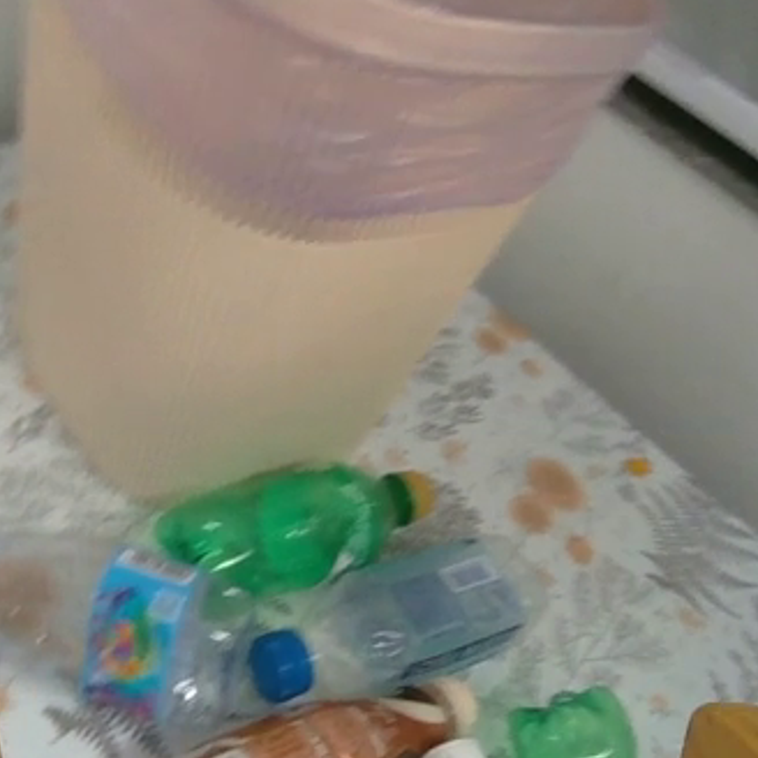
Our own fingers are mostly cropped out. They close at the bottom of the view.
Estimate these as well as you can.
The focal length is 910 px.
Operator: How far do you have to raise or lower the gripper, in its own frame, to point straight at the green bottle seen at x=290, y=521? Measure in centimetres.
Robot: Move the gripper 17.2 cm down.
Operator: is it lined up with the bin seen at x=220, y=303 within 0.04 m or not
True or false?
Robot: False.
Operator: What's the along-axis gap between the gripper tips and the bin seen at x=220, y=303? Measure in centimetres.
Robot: Approximately 30.2 cm.
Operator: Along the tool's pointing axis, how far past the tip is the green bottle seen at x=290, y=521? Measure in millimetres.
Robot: 321 mm more.
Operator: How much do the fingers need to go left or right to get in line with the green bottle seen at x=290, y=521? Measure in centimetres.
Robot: About 2.2 cm left, I think.
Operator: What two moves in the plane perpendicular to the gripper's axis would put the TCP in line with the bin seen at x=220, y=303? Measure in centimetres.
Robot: It's 4.9 cm left and 5.1 cm down in the gripper's frame.
